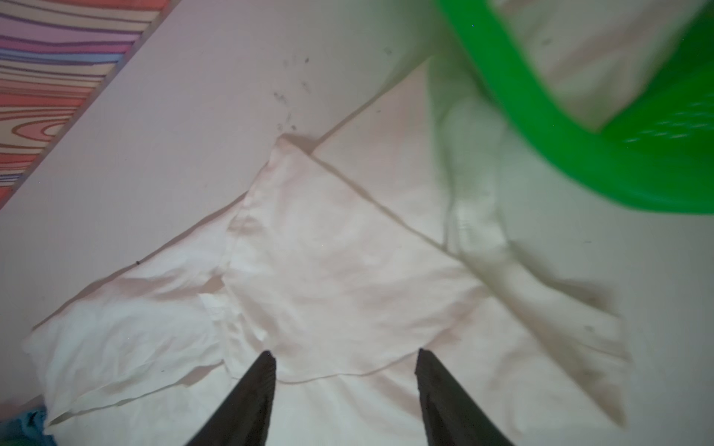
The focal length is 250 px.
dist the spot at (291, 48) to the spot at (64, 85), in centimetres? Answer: 34 centimetres
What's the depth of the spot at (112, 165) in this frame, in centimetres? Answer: 31 centimetres
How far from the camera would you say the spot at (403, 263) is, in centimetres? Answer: 20 centimetres
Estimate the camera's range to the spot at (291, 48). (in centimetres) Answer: 22 centimetres
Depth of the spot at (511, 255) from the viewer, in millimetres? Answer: 173 millimetres
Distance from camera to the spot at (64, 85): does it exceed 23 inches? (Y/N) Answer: N
